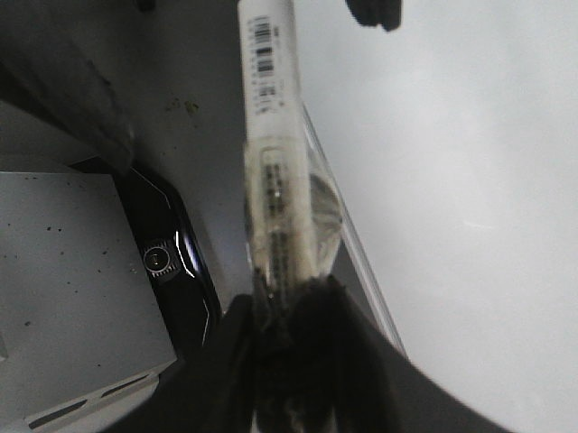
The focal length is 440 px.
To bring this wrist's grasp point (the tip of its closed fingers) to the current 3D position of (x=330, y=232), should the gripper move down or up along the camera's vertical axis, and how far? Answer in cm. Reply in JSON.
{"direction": "up", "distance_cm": 2.5}

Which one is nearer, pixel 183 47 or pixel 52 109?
pixel 52 109

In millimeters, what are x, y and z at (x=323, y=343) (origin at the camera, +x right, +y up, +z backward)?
(7, -26, -86)

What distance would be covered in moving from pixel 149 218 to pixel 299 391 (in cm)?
87.0

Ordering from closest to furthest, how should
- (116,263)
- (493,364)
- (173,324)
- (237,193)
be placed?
(493,364) → (116,263) → (173,324) → (237,193)

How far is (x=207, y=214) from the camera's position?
1.059 m

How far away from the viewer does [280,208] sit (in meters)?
0.109

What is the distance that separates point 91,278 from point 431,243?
548 millimetres

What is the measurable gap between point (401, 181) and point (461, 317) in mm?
108

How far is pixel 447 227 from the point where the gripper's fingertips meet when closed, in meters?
0.237

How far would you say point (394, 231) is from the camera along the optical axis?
342 mm

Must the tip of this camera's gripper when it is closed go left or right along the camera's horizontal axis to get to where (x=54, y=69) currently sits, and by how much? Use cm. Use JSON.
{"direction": "left", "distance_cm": 5.4}

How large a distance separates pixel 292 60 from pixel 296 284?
5.5 centimetres

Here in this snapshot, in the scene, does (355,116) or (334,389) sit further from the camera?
(355,116)

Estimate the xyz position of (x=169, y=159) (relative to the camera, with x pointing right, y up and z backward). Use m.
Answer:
(-0.281, 0.113, -1.072)

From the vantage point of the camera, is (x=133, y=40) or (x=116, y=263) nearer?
(x=116, y=263)

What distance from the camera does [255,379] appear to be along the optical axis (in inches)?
2.94

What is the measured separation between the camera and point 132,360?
28.03 inches

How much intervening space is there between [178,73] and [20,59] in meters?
1.070

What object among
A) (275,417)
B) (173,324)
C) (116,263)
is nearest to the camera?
(275,417)

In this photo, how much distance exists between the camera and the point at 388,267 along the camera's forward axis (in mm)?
347

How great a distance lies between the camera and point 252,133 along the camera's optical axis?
0.360ft

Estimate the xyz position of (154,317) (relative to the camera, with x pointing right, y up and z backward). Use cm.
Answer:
(-24.2, -20.5, -82.5)

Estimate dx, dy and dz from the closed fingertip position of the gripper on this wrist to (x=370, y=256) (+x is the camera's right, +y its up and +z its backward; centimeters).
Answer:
(6.4, -0.8, -23.7)

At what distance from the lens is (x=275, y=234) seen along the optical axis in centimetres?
10.9

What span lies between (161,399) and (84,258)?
0.688 meters

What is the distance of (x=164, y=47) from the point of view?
1109 mm
